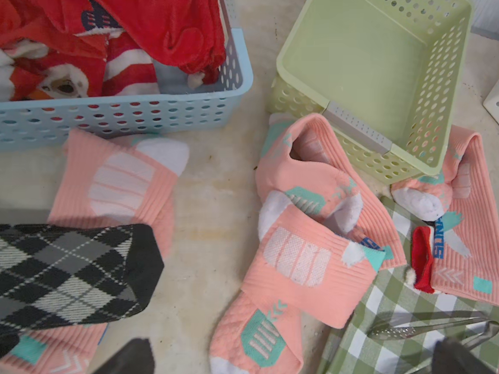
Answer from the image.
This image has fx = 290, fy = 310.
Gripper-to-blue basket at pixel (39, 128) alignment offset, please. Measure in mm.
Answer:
Left: 203 mm; up: 18 mm.
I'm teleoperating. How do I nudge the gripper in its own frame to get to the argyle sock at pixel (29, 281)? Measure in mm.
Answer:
Left: 192 mm; down: 72 mm; forward: 102 mm.
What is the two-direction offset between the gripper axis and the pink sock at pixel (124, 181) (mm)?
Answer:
Left: 133 mm; down: 20 mm.
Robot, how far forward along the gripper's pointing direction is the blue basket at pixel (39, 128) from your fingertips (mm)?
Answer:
172 mm.
